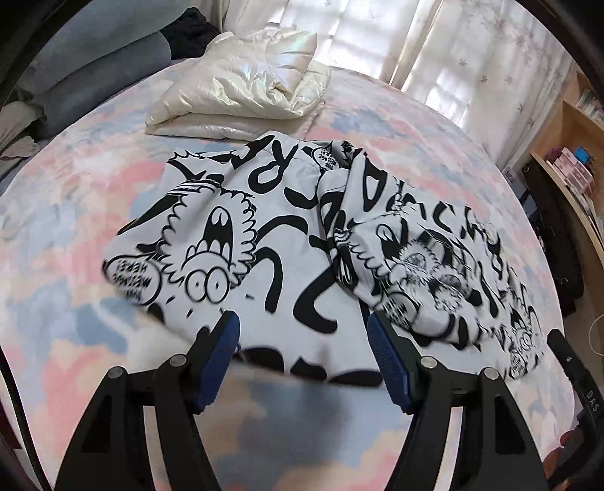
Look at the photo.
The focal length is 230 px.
Prompt: How far off is the spot at <122, 235> from whoever took this picture?
Response: 6.1 in.

Prompt: Between the white garment located at <264, 226> and the spot at <190, 86>, what's the distance?
Response: 10.6 in.

Prompt: How far back from the lens is the folded cream puffy jacket located at <245, 87>?
Response: 10.7 in.

